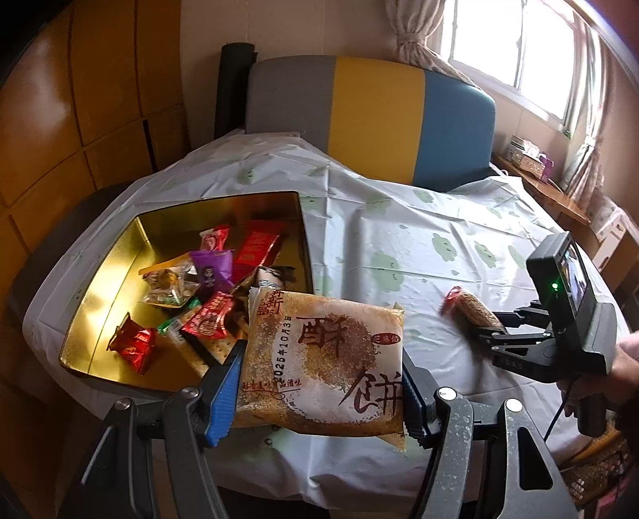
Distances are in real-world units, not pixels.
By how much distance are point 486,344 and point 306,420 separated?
237 mm

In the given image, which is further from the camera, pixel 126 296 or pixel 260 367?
pixel 126 296

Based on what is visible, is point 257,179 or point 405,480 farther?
point 257,179

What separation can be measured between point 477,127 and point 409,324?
1048 millimetres

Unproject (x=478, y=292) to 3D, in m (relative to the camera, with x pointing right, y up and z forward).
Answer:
(0.227, -0.018, 0.291)

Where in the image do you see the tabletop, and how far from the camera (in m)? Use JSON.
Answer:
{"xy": [399, 224], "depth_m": 0.379}

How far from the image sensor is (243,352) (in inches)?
3.90

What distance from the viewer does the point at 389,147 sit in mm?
871

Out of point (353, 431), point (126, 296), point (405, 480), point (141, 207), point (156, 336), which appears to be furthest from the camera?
point (141, 207)

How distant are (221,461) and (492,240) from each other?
0.533 metres

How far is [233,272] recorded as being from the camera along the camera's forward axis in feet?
0.895

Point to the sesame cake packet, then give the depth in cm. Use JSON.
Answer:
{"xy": [324, 359], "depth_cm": 9.4}

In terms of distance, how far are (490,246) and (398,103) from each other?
74.9 cm

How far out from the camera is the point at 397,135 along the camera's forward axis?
83.7 cm

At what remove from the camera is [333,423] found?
80 mm

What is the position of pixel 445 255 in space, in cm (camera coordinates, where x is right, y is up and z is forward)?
(19.8, 3.6, 34.0)

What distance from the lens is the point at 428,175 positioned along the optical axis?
0.911m

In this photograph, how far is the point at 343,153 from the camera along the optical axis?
3.001ft

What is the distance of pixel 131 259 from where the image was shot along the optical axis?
30.1 cm
